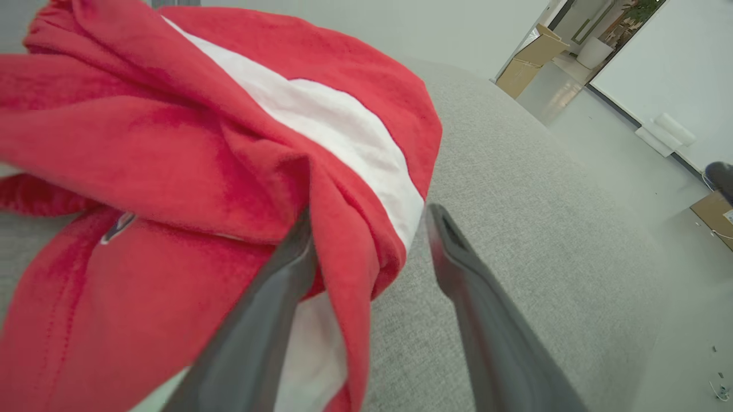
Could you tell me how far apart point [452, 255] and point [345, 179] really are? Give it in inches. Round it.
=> 2 in
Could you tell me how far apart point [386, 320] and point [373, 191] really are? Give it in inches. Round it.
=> 3 in
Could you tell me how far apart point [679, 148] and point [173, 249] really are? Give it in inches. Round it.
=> 143 in
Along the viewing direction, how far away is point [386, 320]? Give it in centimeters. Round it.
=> 14 cm
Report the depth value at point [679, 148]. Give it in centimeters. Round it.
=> 233 cm
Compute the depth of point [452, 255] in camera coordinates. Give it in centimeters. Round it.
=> 8 cm
